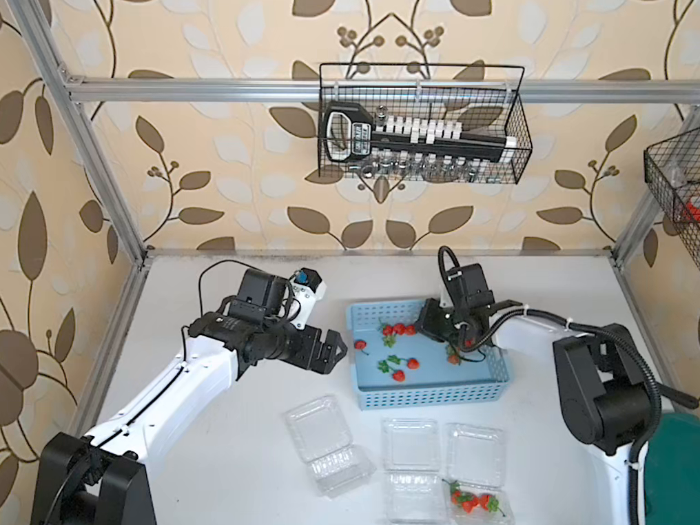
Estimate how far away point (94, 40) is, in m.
0.894
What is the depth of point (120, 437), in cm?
46.4
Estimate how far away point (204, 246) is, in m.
1.272
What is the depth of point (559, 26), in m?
0.868
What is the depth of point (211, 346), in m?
0.586
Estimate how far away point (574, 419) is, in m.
0.609
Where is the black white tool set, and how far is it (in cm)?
(379, 145), 87.4 cm
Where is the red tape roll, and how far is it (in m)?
(699, 209), 0.829 m
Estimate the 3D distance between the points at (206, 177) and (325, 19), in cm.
42.3
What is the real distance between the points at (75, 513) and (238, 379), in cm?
21.9
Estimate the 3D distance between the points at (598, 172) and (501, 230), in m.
0.238
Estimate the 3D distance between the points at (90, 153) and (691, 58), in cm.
115.8
